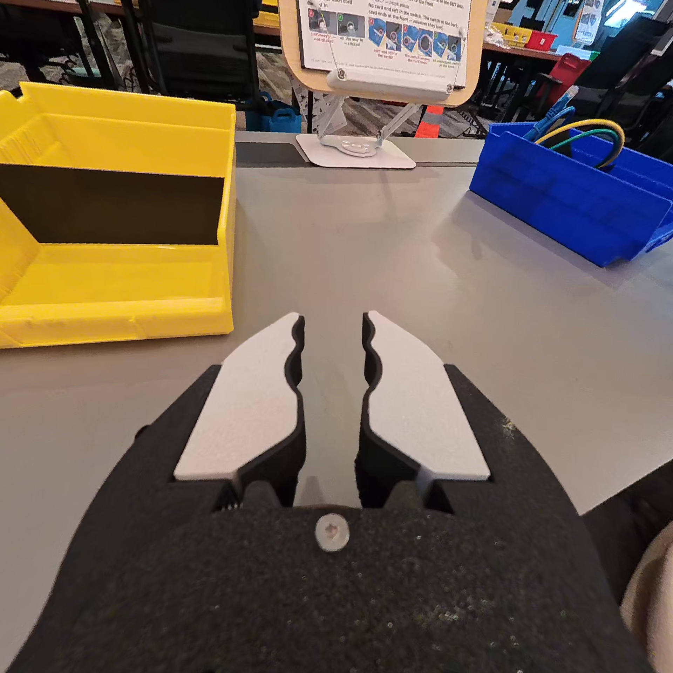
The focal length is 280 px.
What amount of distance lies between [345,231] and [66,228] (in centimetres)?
30.4

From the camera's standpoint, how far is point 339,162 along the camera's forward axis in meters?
0.53

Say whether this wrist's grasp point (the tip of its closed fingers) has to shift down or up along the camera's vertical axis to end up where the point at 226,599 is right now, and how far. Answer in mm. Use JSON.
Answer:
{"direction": "down", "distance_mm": 49}

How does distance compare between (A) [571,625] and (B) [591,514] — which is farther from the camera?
(B) [591,514]

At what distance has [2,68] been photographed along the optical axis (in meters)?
2.41

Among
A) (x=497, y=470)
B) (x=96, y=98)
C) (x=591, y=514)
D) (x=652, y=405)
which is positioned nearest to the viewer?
(x=497, y=470)

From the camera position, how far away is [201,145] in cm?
35.3

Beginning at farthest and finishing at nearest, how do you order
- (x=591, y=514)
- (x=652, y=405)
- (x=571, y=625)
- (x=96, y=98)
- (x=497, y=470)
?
(x=96, y=98), (x=652, y=405), (x=591, y=514), (x=497, y=470), (x=571, y=625)

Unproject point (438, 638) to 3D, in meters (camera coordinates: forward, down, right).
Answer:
(0.038, 0.041, 0.014)

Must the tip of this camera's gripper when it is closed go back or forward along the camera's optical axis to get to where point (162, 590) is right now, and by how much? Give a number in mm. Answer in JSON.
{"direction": "back", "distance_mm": 101}

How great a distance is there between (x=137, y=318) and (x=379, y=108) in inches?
178.44

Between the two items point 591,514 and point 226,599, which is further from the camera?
point 591,514

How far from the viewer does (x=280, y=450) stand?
0.220 ft

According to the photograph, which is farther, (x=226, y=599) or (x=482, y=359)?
(x=482, y=359)

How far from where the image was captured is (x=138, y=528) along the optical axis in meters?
0.05

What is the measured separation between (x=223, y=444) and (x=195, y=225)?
0.988ft

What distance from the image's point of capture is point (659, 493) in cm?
25.4

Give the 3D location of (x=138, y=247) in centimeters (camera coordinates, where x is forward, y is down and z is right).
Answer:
(30.5, -9.6, -21.4)

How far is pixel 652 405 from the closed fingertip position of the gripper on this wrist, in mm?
332

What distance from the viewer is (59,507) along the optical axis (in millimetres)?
162

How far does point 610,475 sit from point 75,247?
52.5 centimetres

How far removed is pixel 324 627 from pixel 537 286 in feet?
1.42

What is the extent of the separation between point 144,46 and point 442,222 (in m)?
1.82

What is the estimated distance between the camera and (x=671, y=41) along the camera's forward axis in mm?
2153

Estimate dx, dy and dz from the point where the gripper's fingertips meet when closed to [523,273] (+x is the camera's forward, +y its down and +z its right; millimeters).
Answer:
(240, -76, 254)

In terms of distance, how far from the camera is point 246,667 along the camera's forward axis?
0.119ft

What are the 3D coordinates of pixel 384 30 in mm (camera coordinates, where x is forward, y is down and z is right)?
(413, -447, 70)
